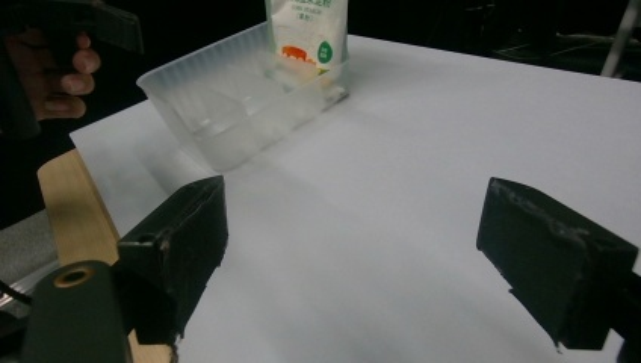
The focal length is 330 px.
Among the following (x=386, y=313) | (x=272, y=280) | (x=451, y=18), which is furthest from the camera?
(x=451, y=18)

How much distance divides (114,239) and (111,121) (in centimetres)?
29.7

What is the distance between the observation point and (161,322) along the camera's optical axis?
6.5 centimetres

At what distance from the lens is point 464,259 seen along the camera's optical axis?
235 mm

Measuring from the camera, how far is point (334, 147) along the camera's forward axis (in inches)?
14.46

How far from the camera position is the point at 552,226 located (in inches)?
2.66

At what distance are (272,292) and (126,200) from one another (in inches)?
8.95

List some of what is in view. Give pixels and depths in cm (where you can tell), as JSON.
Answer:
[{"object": "bag", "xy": [306, 29], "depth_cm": 41.1}, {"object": "clear plastic tub", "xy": [242, 106]}]

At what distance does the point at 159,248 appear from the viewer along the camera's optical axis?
60mm

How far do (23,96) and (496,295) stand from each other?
37.3 centimetres

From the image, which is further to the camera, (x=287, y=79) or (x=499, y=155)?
(x=287, y=79)

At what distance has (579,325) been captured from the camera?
64 millimetres

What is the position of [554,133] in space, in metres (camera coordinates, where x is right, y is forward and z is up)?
(0.227, 0.316, 0.046)

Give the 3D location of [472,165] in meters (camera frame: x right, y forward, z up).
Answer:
(0.142, 0.305, 0.014)

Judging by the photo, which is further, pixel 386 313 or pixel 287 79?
pixel 287 79

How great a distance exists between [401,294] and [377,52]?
1.434 ft

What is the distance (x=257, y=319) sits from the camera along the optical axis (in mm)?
230

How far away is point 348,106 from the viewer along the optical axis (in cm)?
42.8
